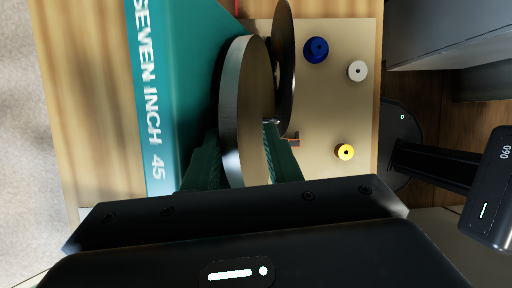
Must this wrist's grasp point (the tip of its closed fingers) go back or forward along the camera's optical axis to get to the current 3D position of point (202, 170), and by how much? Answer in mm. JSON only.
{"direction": "back", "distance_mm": 54}

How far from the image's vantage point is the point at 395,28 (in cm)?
107.3

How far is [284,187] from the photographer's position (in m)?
0.08

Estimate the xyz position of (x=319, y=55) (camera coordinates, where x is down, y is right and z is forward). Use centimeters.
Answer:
(-15.4, 11.0, 34.2)

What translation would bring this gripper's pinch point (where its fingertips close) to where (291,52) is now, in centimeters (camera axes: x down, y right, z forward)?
(-8.4, 4.6, 3.2)

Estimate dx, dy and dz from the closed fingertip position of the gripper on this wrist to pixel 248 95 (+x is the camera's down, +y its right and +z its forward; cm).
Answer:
(-3.4, 0.5, 0.1)

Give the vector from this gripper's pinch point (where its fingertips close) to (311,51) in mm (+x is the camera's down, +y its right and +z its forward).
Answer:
(-154, 107, 178)

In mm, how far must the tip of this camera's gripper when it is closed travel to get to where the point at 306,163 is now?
253

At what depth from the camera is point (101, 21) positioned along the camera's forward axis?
33.8 centimetres

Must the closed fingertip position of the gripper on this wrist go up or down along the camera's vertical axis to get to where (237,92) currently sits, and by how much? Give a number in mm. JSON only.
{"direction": "up", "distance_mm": 30}

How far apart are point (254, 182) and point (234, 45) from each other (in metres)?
0.12

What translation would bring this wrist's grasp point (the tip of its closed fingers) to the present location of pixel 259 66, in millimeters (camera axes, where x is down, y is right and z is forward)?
(-71, 15, 34)

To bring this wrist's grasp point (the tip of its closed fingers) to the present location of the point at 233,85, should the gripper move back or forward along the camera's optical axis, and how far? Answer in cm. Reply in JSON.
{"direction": "back", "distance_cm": 2.3}

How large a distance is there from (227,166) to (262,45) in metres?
0.14

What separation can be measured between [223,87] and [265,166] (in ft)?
0.41

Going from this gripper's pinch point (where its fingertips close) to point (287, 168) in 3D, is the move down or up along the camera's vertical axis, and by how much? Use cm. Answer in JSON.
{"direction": "down", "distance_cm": 2.0}

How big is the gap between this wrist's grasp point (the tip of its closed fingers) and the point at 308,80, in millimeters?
255

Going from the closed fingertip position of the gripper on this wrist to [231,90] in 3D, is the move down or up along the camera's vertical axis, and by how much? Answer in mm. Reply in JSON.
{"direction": "up", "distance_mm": 31}

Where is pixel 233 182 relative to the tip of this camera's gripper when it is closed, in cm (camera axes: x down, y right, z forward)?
(3.9, -0.7, 0.0)

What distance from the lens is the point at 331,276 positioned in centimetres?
4.7
